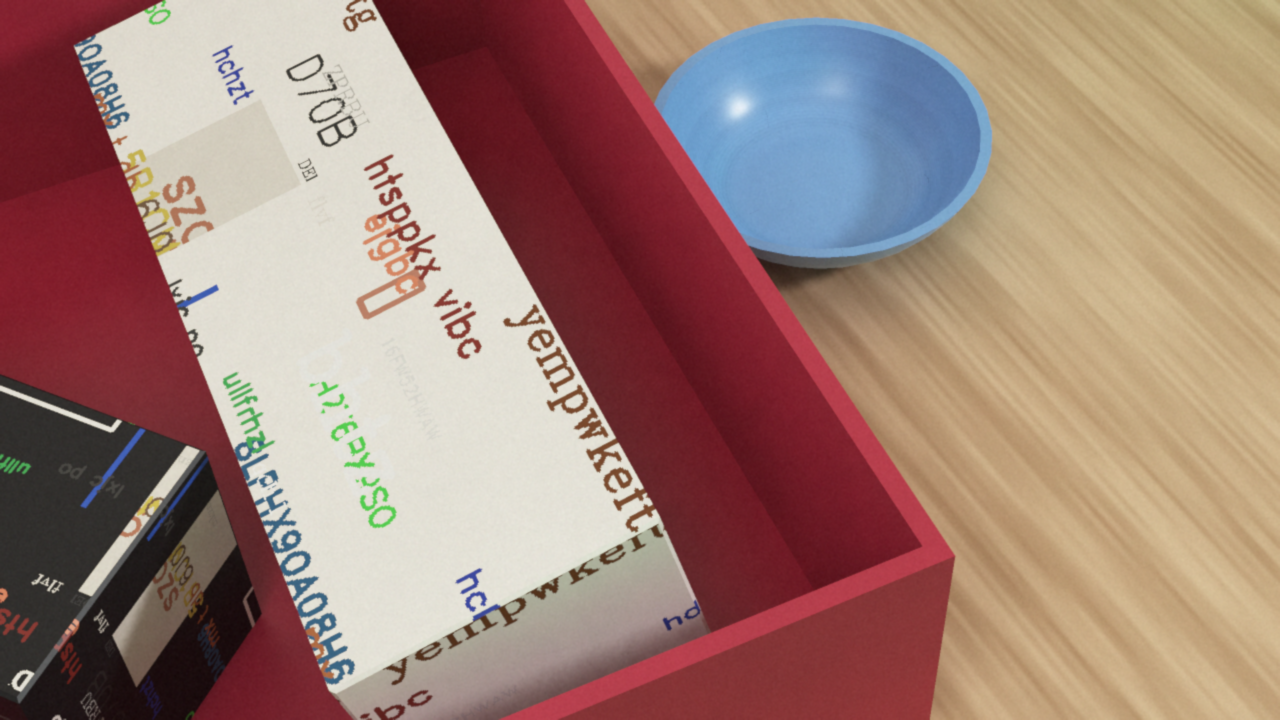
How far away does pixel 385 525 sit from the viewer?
1.263 feet

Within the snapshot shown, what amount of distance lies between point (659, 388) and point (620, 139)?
6.4cm

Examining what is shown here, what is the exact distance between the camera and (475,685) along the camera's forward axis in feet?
1.27

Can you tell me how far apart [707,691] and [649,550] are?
2.9 cm

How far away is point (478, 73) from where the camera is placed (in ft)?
1.88

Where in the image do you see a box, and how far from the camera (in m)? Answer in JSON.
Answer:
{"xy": [382, 366], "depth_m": 0.407}

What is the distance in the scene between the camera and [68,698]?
388 millimetres

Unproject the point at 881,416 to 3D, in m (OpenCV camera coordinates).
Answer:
(0.061, 0.014, 0.492)

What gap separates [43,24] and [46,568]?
0.18 metres

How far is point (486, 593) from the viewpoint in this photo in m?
0.37

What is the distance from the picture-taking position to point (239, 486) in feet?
1.58

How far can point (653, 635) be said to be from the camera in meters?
0.40

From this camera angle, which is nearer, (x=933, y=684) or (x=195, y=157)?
(x=933, y=684)

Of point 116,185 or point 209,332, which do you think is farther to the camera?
point 116,185

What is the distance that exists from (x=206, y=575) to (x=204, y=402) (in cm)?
8.3

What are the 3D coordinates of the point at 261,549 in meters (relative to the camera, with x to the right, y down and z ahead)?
(-0.091, 0.045, 0.469)

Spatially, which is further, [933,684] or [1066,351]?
[1066,351]

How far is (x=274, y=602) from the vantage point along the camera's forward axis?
0.46 meters
